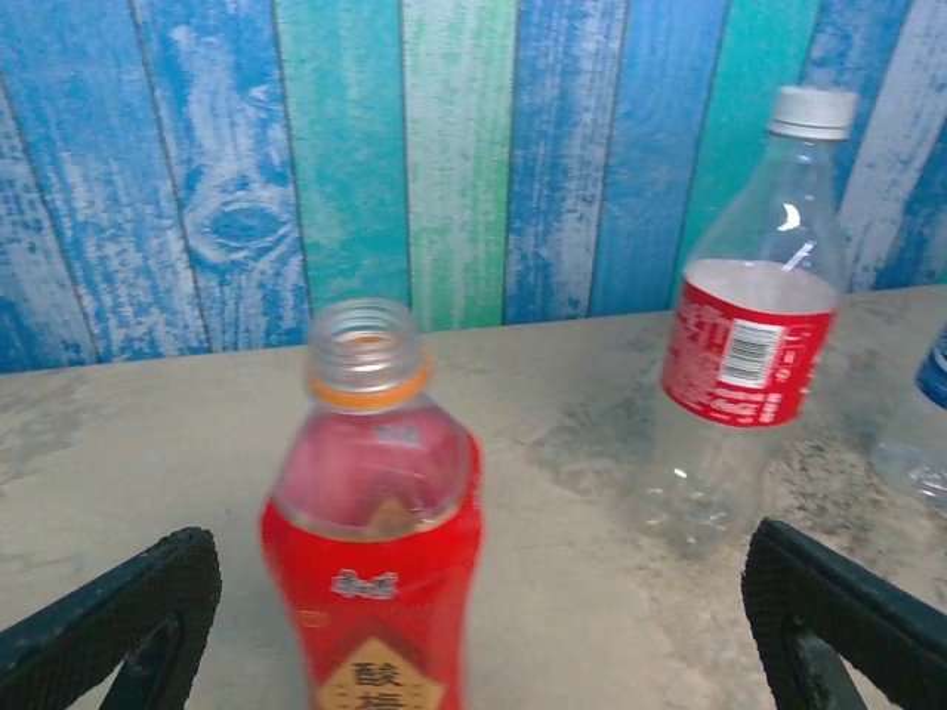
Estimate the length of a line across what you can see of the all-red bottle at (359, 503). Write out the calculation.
Physical size ≈ 5.6 cm
Endpoints: (267, 503), (480, 503)
Apparent size = 480 - 267 = 213 px
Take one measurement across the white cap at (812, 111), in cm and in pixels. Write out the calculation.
Physical size ≈ 1.8 cm
Endpoints: (809, 137), (815, 89)
Apparent size = √((815 - 809)² + (137 - 89)²) = 48 px
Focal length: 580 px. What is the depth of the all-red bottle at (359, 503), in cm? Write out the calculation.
Distance = focal length × physical size / apparent size = 580 × 5.6 / 213 = 15.2 cm
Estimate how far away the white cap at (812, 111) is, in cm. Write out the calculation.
Distance = focal length × physical size / apparent size = 580 × 1.8 / 48 = 21.8 cm
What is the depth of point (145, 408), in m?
0.453
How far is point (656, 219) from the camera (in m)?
0.587
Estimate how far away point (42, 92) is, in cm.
41.5
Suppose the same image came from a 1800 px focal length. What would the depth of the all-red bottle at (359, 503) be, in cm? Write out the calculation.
Distance = focal length × physical size / apparent size = 1800 × 5.6 / 213 = 47.3 cm
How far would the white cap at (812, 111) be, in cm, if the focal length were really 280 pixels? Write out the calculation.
Distance = focal length × physical size / apparent size = 280 × 1.8 / 48 = 10.5 cm
